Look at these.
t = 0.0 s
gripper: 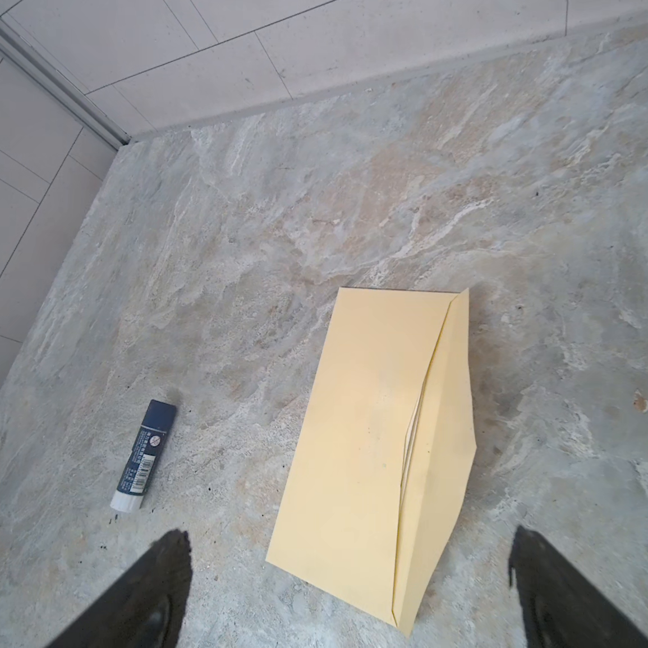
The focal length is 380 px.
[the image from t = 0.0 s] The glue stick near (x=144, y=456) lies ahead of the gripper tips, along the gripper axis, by 21.7 cm.
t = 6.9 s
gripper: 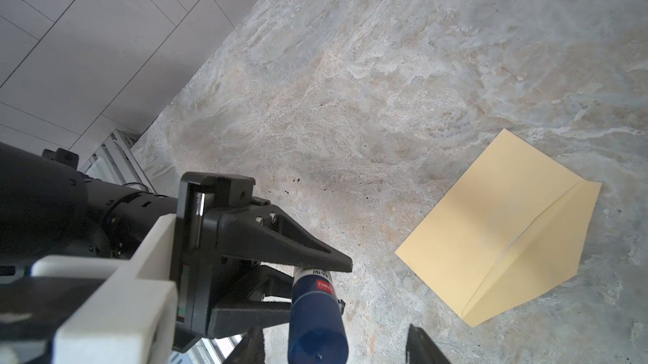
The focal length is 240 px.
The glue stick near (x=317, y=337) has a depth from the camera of 9.7 cm.
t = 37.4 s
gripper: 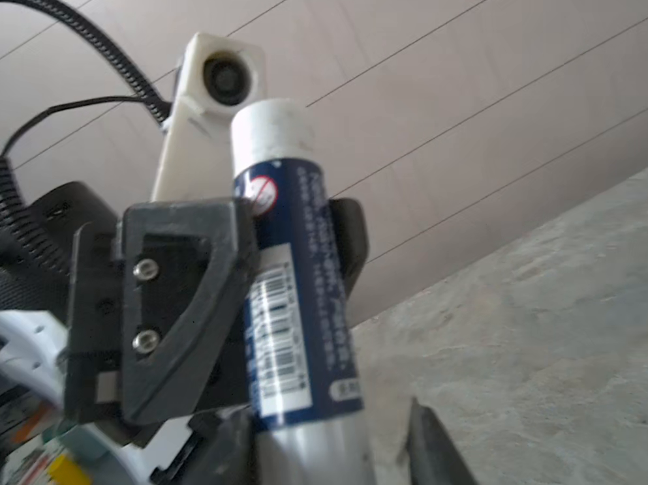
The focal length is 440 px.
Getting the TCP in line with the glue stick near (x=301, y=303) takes 0.6 cm to the left and 2.0 cm up.
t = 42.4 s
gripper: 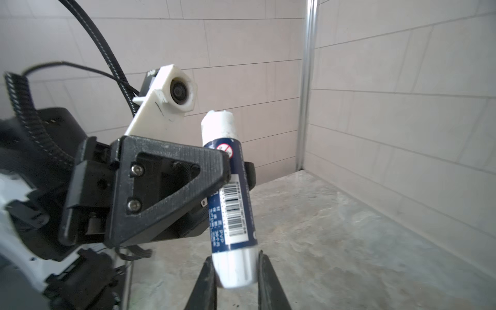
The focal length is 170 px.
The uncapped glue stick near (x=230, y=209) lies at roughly 9.0 cm from the camera.
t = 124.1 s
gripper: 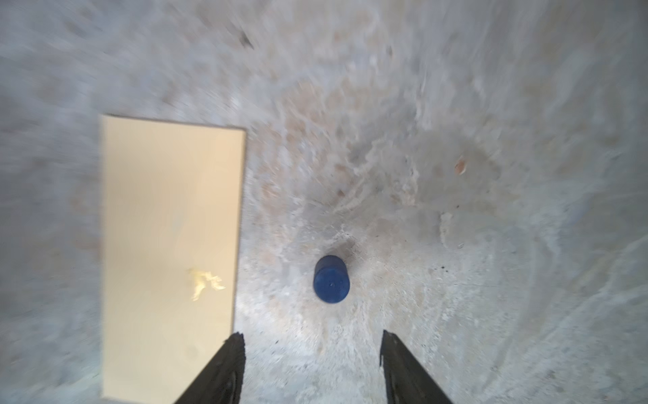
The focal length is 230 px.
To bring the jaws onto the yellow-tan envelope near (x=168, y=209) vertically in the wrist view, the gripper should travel 1.4 cm up.
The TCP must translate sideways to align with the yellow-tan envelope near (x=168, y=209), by 11.0 cm to the left.
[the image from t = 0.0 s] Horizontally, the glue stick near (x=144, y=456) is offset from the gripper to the left.
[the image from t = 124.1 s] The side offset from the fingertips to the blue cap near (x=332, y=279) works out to 1.5 cm to the right.
